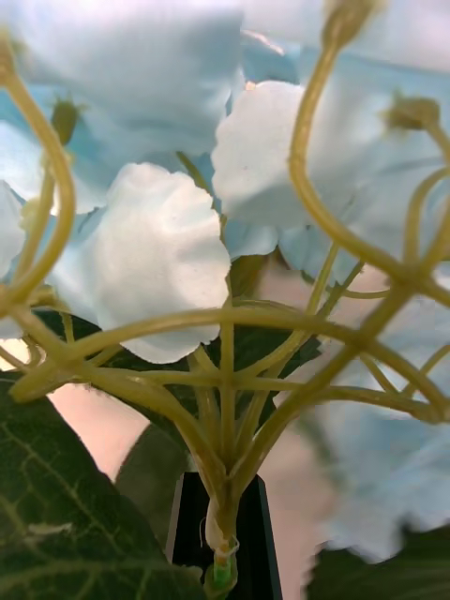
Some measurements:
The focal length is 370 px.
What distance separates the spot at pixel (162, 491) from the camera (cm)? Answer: 16.4 cm
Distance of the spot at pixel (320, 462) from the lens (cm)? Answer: 17.8 cm
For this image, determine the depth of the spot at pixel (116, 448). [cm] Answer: 17.6 cm
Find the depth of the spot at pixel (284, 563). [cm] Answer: 18.2 cm
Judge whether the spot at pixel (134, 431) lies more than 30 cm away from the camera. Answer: no
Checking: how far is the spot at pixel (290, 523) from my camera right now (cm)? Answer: 18.3 cm
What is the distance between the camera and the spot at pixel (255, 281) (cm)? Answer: 18.0 cm
